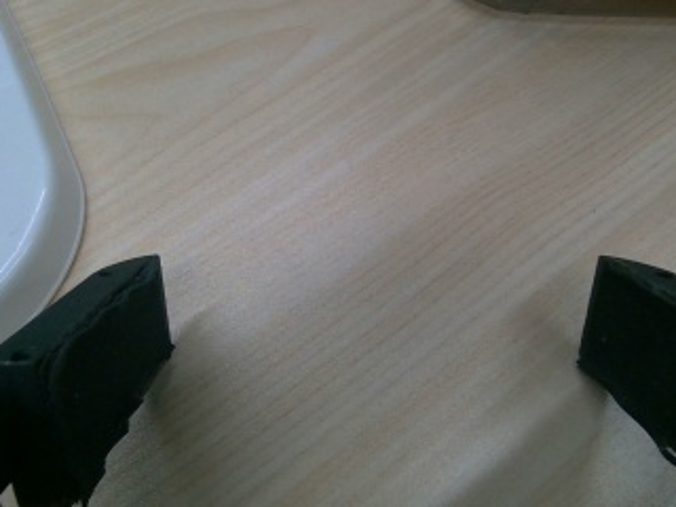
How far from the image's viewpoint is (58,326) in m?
0.064

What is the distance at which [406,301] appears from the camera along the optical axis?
0.106 m

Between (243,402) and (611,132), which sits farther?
(611,132)

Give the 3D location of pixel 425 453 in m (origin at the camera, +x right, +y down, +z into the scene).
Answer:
(0.018, 0.040, 0.092)

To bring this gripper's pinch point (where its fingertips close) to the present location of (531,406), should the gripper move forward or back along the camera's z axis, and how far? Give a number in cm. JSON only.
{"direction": "back", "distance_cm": 1.7}

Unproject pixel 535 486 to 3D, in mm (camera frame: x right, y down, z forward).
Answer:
(39, 46, 90)

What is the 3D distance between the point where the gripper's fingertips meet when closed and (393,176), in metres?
0.030

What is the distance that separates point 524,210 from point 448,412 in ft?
0.180

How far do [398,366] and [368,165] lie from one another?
0.054 metres

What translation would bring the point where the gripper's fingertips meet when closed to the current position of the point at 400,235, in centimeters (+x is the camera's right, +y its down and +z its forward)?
(0.7, -1.2, 0.0)

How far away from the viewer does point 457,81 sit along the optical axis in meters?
0.136

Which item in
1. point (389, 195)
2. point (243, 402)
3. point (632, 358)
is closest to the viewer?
point (632, 358)

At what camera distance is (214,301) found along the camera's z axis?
0.107 meters

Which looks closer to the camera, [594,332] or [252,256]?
[594,332]

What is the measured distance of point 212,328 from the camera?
104 mm

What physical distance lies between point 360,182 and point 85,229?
7.1 cm

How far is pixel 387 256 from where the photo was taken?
0.365 ft

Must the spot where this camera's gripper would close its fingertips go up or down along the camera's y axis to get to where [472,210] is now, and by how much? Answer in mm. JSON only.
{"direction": "up", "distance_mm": 19}

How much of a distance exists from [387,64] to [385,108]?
0.018 metres

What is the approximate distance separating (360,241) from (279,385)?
0.128ft

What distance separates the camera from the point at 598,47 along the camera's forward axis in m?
0.142

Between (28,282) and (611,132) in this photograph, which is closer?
(28,282)

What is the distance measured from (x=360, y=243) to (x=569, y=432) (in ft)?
0.198

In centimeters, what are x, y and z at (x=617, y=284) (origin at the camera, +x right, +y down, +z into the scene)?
(4.5, 0.5, 7.4)

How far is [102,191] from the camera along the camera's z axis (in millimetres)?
120

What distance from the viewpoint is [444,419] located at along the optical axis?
0.095 metres

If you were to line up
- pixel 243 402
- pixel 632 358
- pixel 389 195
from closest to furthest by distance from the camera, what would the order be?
pixel 632 358
pixel 243 402
pixel 389 195
